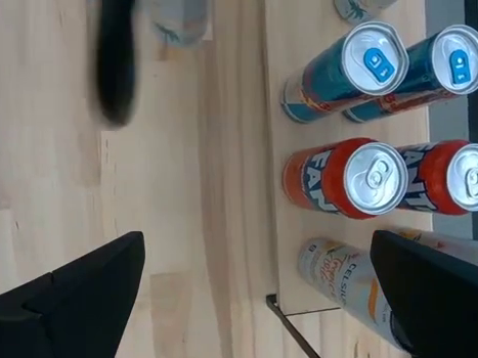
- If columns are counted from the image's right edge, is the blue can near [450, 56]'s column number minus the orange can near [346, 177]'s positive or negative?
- Negative.
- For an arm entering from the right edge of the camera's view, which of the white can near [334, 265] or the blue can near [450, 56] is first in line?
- The blue can.
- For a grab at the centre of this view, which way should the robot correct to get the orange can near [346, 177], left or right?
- Right.
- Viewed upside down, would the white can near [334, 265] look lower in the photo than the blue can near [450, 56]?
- No.
